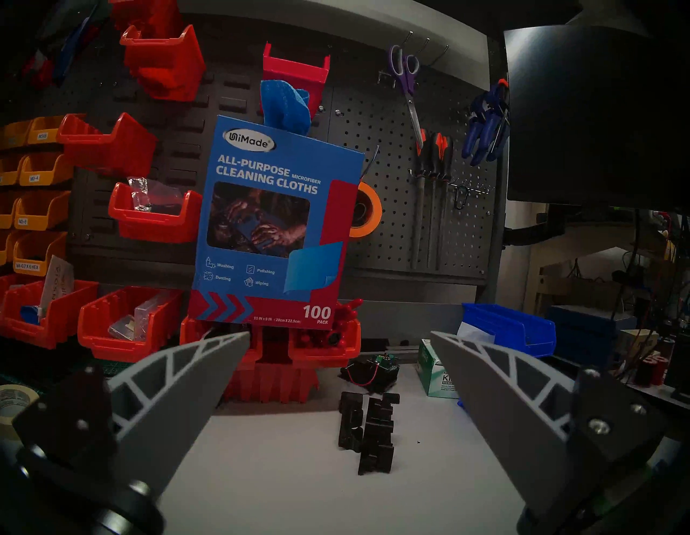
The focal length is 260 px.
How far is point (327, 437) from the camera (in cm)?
34.2
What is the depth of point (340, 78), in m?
0.522
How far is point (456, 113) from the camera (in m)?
0.607
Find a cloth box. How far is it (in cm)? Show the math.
Pixel: (272, 223)
Endpoints: (255, 324), (291, 133)
Apparent size = sqrt((291 - 255)^2 + (324 - 133)^2) = 194 px
Real size ≈ 23.4 cm
Depth = focal length * real size / apparent size = 260 * 23.4 / 194 = 31.4 cm
